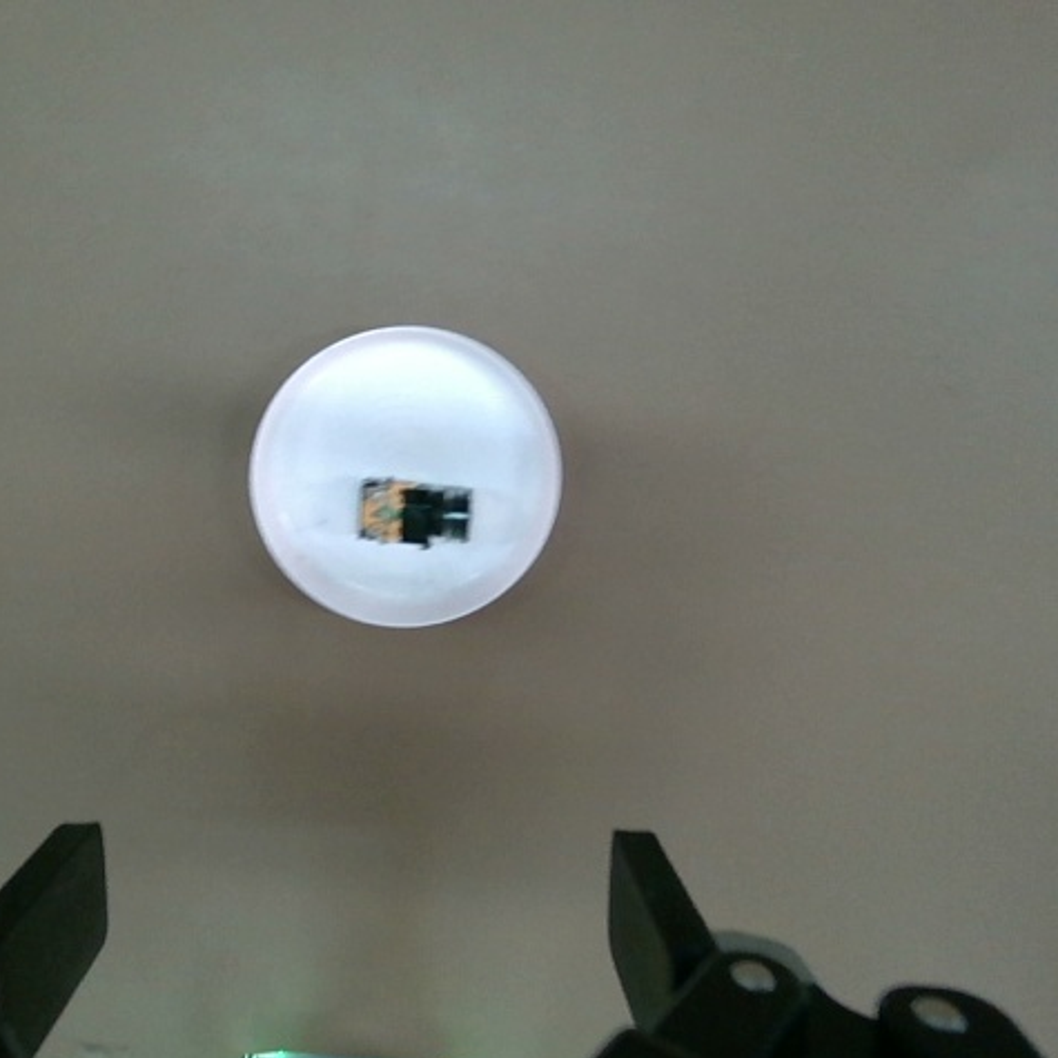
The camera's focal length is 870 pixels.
Prompt: How wide is the white round plate, so I know how far to open the claw?
Options: 18.7 centimetres | 11.0 centimetres
Response: 18.7 centimetres

Prompt: Checking: how far is the white round plate from my camera right now?
Options: 195.3 centimetres | 378.8 centimetres | 100.7 centimetres | 51.9 centimetres
Response: 51.9 centimetres

